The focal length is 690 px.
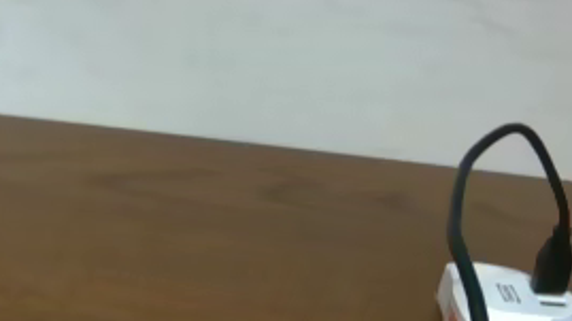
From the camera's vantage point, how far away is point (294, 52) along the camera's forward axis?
59.3 centimetres

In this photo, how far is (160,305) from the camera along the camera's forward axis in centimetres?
39.2

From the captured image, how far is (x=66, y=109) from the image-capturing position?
0.618m

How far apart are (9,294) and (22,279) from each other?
16 millimetres

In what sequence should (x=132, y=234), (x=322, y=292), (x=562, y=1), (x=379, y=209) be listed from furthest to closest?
(x=562, y=1), (x=379, y=209), (x=132, y=234), (x=322, y=292)

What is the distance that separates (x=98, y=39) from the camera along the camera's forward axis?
23.38 inches

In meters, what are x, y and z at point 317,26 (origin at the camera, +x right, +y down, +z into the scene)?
(0.025, -0.108, 0.584)

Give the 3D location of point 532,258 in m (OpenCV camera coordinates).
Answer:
(0.173, 0.070, 0.491)

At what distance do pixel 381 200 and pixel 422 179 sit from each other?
0.059 metres

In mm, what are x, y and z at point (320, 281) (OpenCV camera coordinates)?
(21, 77, 432)

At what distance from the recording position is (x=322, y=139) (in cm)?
62.1

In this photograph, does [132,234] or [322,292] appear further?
[132,234]

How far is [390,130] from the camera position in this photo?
616 mm

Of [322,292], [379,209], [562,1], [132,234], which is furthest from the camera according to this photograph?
[562,1]

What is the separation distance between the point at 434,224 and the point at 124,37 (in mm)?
299

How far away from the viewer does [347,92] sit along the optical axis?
604 mm

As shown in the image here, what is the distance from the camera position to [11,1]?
1.912 feet

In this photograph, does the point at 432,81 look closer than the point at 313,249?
No

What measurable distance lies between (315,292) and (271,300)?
3.1cm

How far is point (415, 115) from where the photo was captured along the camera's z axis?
2.003 ft

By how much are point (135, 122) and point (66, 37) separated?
92mm

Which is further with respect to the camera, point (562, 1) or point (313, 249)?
point (562, 1)

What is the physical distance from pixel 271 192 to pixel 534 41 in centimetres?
24.8
